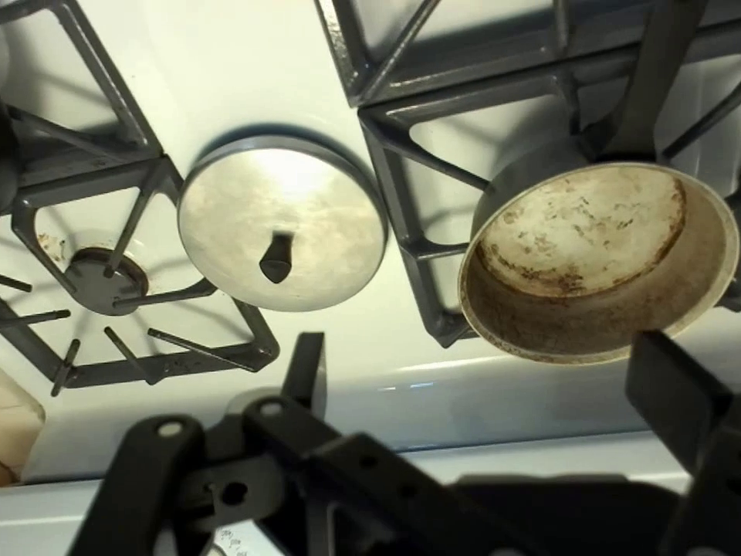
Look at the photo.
Would a person carrying the metal lid over to the black metal grate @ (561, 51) have to move it toward the right or the left side of the photo?
right
To bring the handle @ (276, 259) to the black metal grate, should the robot move it toward the left or the right side of the image?
right
With the gripper fingers opening to 7.3 centimeters, is the metal lid too wide to fit between them?
yes
